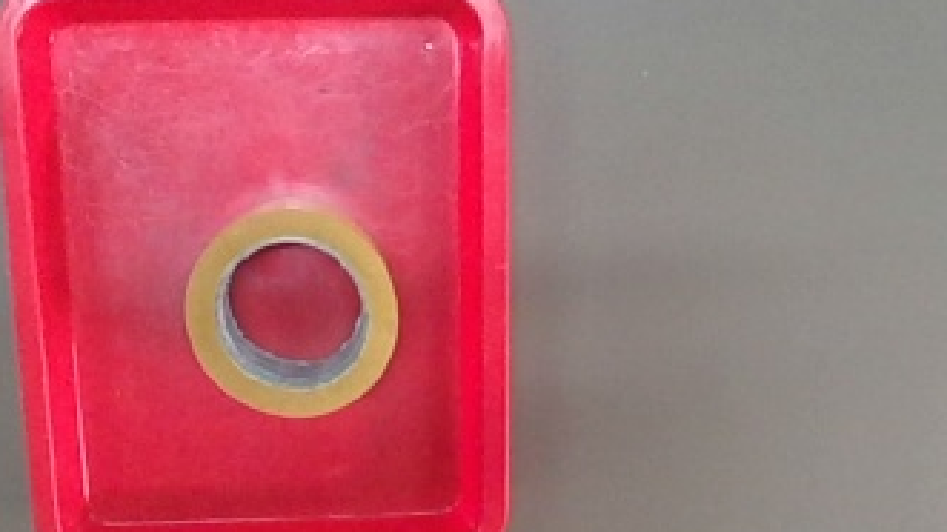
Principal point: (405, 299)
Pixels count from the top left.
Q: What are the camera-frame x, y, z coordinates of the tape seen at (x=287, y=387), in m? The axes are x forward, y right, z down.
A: 0.596, -0.063, 0.047
